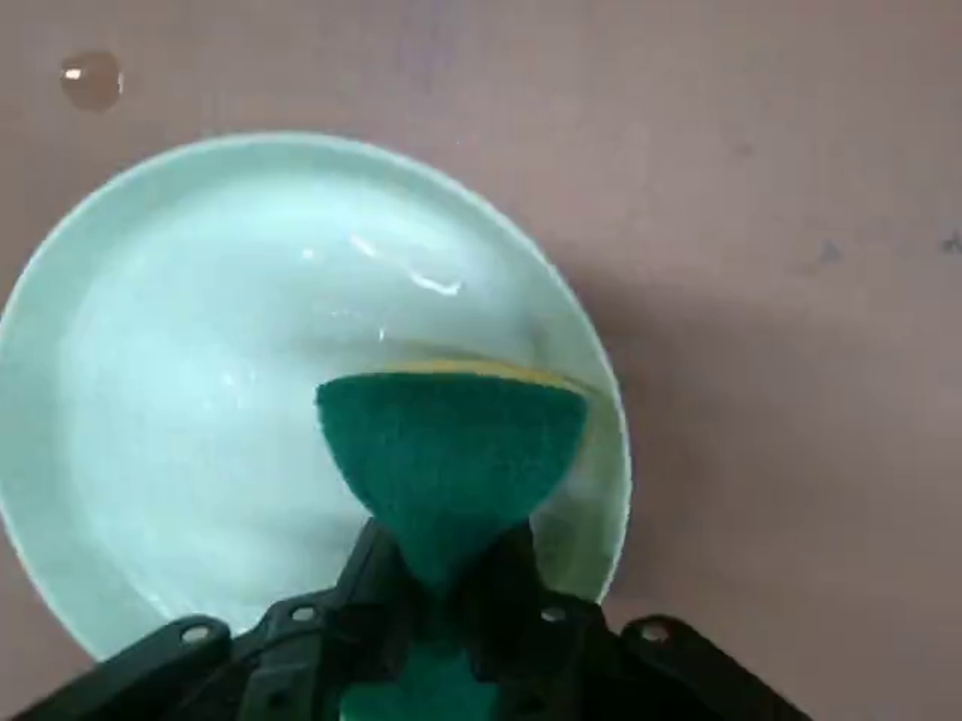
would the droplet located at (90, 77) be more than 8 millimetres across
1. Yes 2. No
1

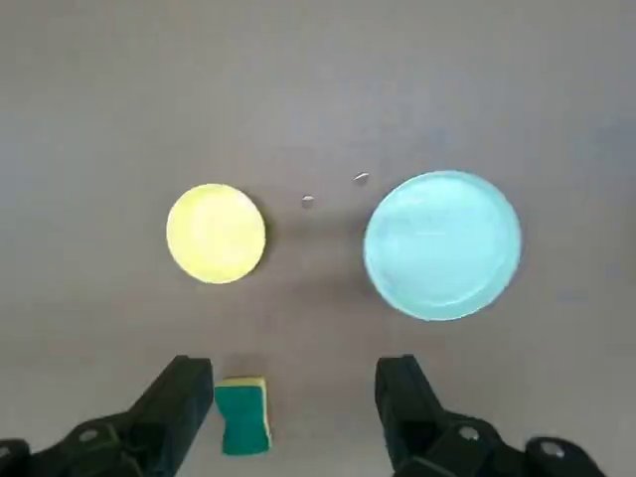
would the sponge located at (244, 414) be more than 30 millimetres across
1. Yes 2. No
1

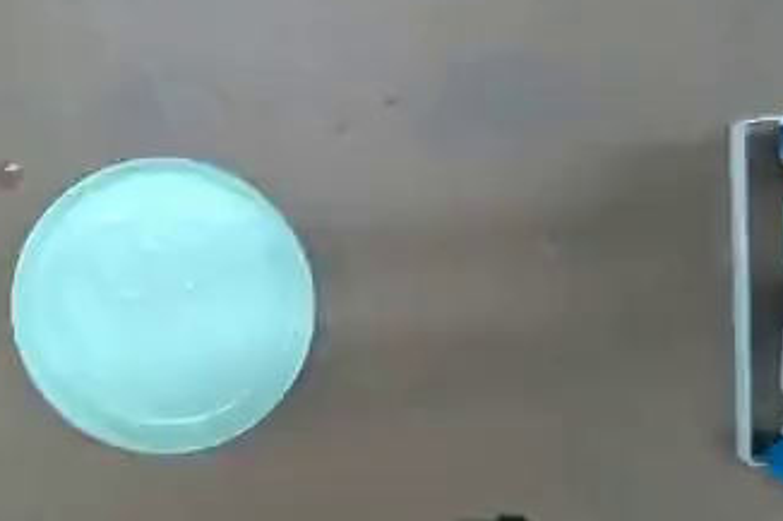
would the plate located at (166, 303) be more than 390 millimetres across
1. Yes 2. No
2

